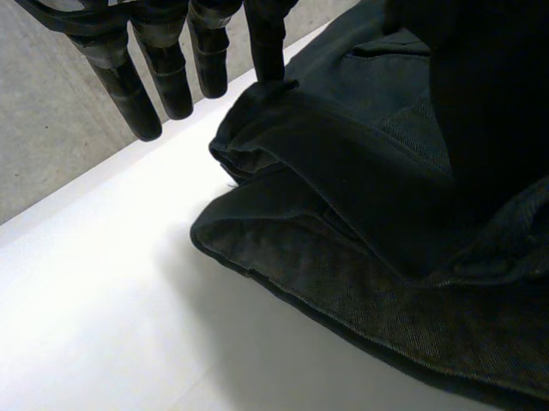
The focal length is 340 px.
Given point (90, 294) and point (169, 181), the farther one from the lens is point (169, 181).
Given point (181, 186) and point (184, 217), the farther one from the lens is point (181, 186).
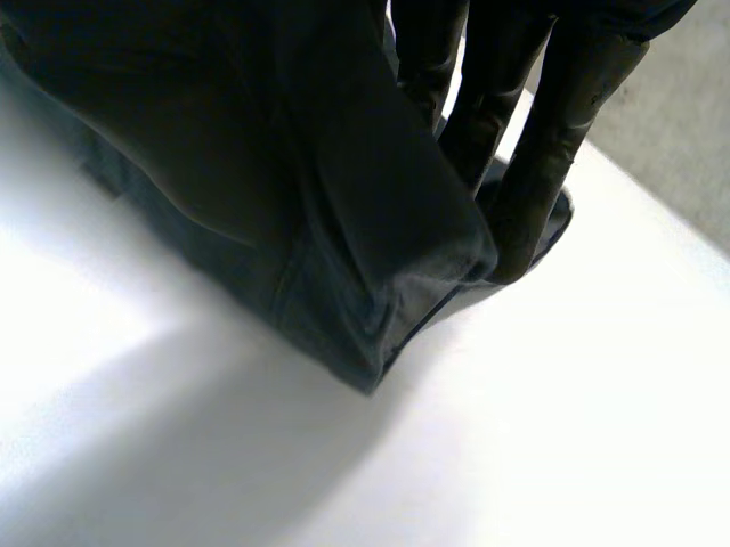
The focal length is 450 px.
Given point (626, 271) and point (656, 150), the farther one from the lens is point (656, 150).
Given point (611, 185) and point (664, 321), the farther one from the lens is point (611, 185).
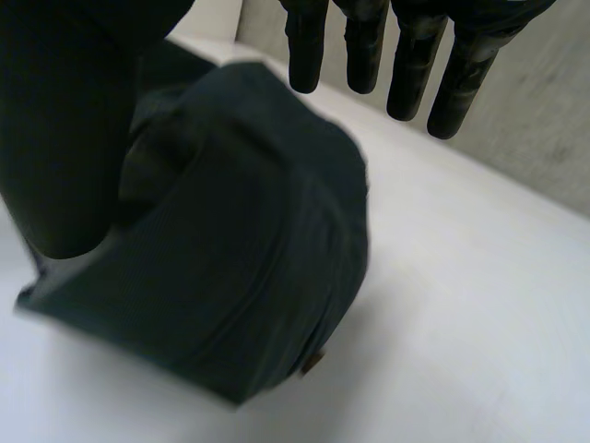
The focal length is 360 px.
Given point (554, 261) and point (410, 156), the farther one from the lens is point (410, 156).
